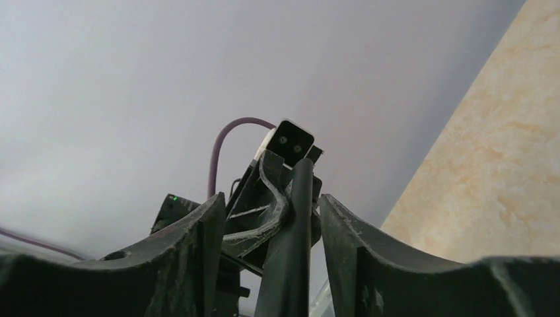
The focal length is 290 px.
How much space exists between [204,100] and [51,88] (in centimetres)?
27.5

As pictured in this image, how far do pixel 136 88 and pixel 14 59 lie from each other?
0.20 m

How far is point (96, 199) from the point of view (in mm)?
601

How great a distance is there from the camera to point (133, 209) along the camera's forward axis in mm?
617

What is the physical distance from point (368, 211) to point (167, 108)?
0.50 m

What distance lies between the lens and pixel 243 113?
57.1 centimetres

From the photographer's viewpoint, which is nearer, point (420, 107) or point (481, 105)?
point (481, 105)

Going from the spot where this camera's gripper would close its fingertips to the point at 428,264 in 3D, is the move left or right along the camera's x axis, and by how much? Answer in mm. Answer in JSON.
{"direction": "right", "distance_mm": 37}

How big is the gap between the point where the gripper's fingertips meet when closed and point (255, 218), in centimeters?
6.3

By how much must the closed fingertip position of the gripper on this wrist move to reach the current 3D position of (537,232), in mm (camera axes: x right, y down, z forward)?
(325, 69, 203)

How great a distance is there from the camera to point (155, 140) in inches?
22.51

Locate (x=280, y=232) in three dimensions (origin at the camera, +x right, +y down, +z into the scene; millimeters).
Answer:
(0, 41, 164)

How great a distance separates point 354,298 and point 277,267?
0.200 feet

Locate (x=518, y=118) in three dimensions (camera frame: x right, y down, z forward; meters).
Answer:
(0.363, -0.064, 0.430)

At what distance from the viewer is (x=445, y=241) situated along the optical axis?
1.535 feet

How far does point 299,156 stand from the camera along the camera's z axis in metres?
0.30

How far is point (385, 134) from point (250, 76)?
12.24 inches

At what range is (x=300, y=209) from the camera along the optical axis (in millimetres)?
167

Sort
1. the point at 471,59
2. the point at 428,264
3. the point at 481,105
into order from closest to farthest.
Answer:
the point at 428,264, the point at 481,105, the point at 471,59

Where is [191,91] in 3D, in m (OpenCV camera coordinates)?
(-0.171, -0.132, 0.546)

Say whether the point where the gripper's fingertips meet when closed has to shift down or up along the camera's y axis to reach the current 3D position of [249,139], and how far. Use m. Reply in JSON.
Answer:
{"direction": "up", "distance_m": 0.065}

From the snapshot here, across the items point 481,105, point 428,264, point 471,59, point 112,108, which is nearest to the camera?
point 428,264

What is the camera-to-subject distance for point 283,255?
14.0cm

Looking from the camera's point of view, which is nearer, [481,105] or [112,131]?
[481,105]

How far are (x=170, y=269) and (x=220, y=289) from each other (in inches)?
9.86

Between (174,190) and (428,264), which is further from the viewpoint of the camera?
(174,190)

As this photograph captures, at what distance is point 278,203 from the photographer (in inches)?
7.00
